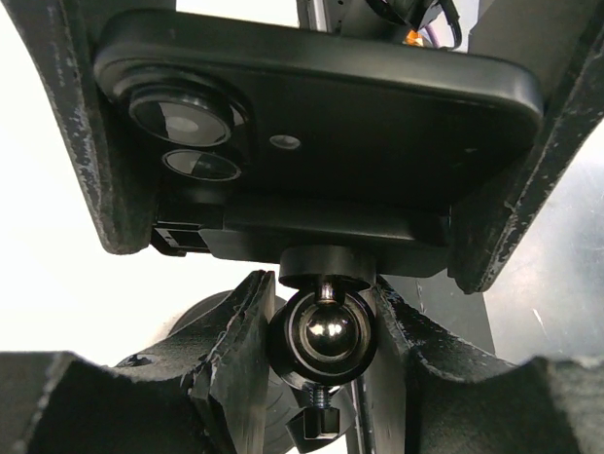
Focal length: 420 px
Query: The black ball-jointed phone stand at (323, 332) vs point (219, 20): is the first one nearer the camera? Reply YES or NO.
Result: NO
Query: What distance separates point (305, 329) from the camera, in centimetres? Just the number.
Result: 11.4
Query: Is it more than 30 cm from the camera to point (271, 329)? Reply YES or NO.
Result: NO
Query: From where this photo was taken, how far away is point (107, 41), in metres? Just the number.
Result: 0.064
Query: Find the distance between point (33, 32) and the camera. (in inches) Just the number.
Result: 2.6
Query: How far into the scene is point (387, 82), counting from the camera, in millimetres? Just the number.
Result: 62
